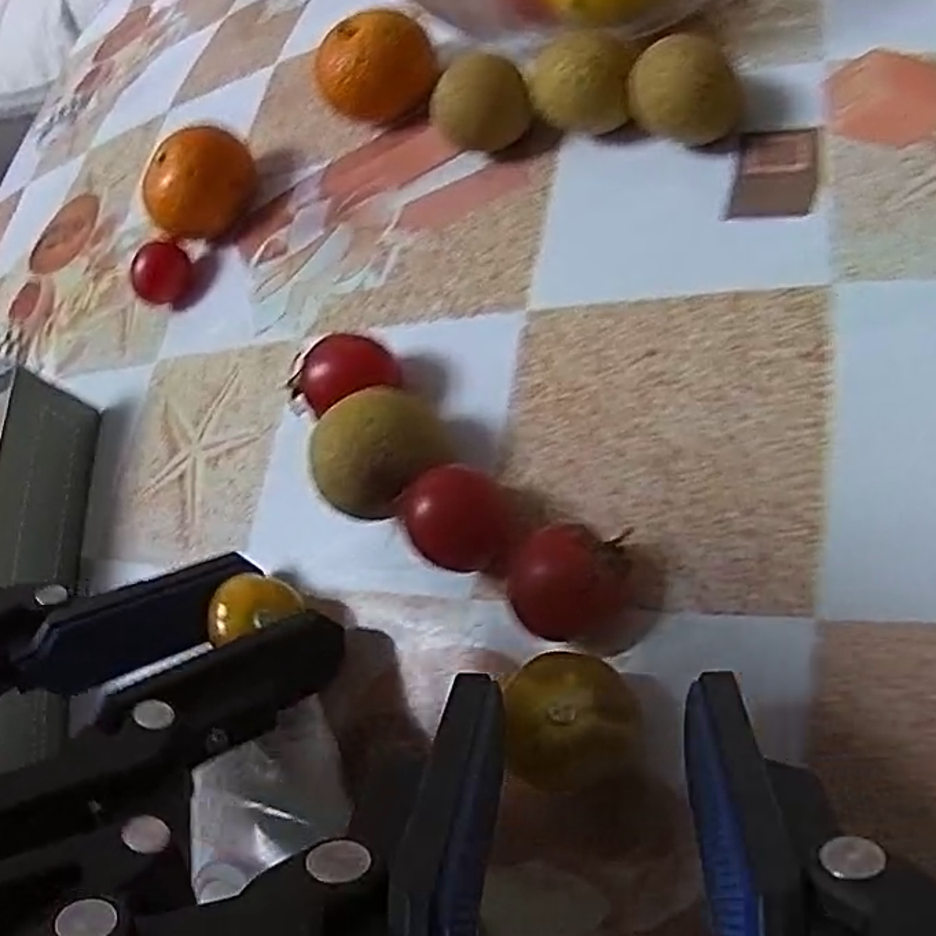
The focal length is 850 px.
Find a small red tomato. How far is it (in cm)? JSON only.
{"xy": [454, 514], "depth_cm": 14.9}
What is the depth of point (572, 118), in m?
0.180
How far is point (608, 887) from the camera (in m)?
0.131
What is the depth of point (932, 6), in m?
0.166
